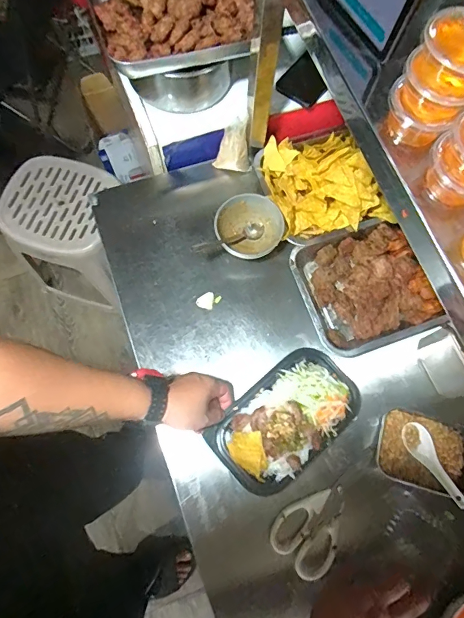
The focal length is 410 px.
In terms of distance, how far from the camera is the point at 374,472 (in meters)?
0.623

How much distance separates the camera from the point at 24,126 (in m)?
1.619

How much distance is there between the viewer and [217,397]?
607mm

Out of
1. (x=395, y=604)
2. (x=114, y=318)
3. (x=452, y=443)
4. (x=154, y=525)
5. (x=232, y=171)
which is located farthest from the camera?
(x=114, y=318)

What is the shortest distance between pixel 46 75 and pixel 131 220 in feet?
5.505

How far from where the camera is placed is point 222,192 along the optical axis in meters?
0.815

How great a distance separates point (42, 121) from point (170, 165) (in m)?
1.187

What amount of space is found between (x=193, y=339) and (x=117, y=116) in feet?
4.199

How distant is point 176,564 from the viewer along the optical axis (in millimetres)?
1271

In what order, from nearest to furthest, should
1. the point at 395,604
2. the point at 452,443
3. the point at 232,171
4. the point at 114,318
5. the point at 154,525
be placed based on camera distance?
the point at 395,604 → the point at 452,443 → the point at 232,171 → the point at 154,525 → the point at 114,318

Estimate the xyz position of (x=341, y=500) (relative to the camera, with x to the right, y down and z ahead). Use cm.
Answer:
(16.2, 28.4, 60.4)

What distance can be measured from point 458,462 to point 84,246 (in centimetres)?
99.1

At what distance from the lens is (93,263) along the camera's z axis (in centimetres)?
118.5

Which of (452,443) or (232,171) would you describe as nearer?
(452,443)

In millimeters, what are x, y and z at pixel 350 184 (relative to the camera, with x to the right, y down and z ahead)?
(196, -207, 667)

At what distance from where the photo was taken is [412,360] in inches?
26.76

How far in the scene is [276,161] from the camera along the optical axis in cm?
72.2

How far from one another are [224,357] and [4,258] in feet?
4.105

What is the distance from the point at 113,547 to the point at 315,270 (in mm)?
1064

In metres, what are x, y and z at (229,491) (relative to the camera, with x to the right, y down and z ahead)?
(-0.003, 0.272, 0.611)

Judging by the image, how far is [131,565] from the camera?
1.209m

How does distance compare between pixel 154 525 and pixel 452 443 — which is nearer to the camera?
pixel 452 443

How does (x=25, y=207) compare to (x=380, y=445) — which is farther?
(x=25, y=207)
